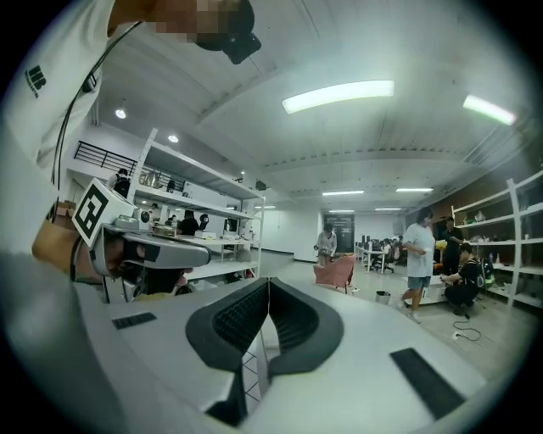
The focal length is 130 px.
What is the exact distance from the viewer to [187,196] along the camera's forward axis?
1.655 m

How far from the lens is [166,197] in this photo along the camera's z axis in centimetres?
107.1

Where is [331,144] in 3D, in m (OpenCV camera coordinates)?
(1.201, -1.402, 2.191)

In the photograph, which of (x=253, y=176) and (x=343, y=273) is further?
(x=253, y=176)

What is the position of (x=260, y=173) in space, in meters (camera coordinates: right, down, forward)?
(-0.250, -1.120, 3.284)

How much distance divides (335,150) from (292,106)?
5.310 feet

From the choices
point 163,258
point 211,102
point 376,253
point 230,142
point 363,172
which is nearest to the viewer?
point 163,258

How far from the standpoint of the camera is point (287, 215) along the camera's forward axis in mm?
6095

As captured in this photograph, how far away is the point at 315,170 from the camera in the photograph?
3282 mm

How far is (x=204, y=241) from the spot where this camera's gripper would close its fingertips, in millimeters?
1513

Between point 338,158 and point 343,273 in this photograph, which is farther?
point 338,158

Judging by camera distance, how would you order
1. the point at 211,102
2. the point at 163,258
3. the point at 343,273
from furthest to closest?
the point at 343,273, the point at 211,102, the point at 163,258

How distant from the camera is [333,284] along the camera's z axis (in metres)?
2.004

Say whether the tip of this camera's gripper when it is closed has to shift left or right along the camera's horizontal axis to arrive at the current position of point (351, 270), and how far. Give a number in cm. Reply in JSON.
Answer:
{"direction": "right", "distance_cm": 149.2}

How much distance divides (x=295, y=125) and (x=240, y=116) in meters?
0.928

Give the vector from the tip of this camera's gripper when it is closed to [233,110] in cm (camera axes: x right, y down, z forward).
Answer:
(-56.3, -169.2, 151.8)

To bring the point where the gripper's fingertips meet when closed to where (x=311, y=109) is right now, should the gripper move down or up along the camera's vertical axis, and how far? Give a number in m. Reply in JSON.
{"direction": "up", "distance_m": 1.607}

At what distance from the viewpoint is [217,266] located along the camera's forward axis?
5.685ft

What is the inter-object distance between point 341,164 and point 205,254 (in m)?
3.017

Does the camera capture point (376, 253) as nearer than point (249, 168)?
No

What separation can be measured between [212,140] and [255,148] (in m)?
0.936

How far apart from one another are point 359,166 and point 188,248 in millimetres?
3677

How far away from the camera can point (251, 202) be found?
2842 millimetres

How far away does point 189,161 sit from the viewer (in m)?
1.226

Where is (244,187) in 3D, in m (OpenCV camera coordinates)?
(-0.416, -0.453, 2.033)

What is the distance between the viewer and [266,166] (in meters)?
3.311

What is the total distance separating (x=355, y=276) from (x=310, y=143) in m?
3.856
